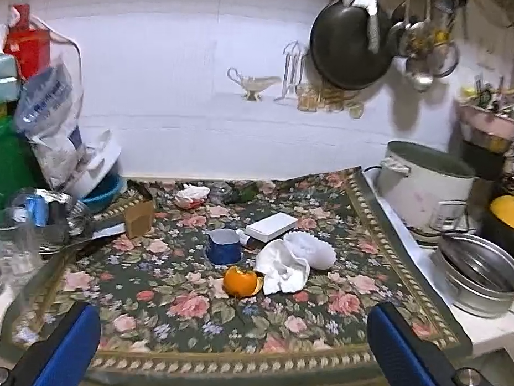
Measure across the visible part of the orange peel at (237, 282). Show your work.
Actual size: about 6.3 cm
Endpoints: (222, 279), (261, 287)
Apparent size = sqrt((261 - 222)^2 + (287 - 279)^2) = 40 px
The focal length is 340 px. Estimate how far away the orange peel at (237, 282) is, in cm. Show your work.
Depth = focal length * actual size / apparent size = 340 * 6.3 / 40 = 53.5 cm
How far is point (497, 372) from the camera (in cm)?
47.7
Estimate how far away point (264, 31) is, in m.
0.709
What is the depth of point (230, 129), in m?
0.819
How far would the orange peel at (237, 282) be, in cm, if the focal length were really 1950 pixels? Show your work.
Depth = focal length * actual size / apparent size = 1950 * 6.3 / 40 = 307.1 cm
